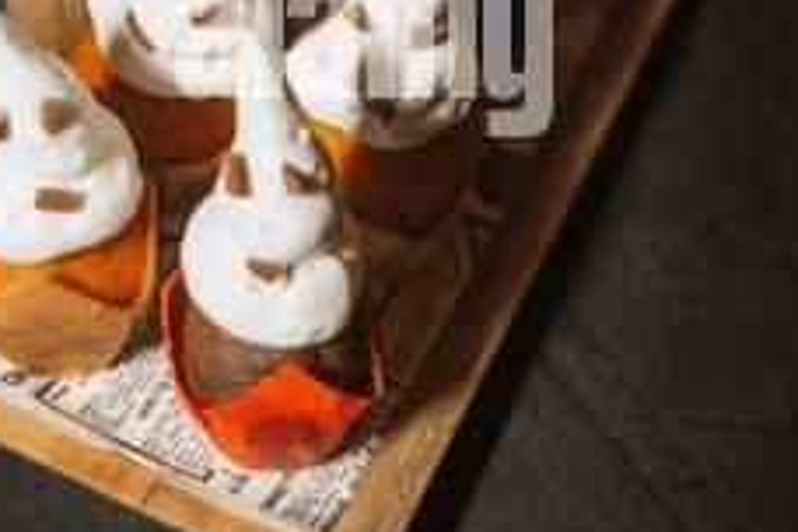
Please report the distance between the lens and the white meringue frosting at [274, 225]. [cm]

62.1 centimetres.

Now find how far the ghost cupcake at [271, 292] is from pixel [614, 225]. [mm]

185 millimetres.

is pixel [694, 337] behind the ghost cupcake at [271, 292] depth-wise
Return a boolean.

True

